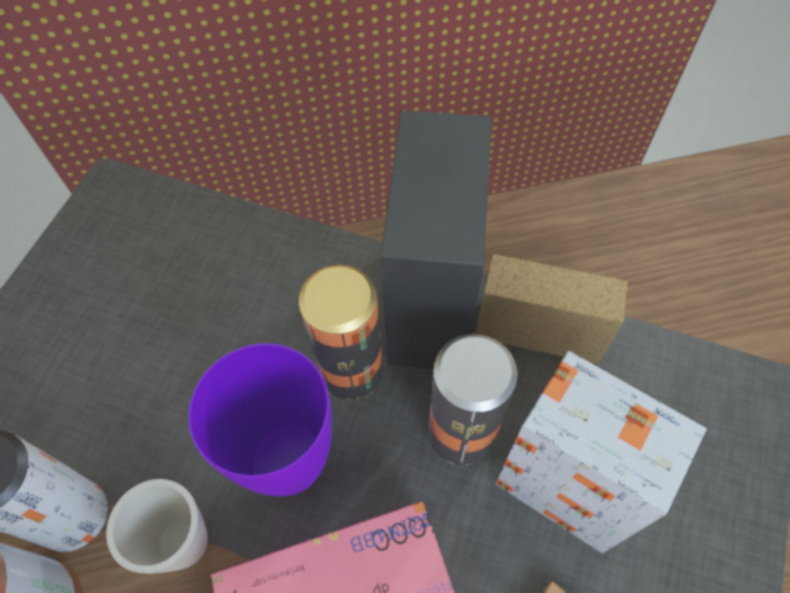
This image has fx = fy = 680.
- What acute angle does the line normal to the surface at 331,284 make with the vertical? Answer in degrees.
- 0 degrees
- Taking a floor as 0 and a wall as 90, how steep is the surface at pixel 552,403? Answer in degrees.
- 0 degrees
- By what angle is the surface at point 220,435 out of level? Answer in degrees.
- 82 degrees
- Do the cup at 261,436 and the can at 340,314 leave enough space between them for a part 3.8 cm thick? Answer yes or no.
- no
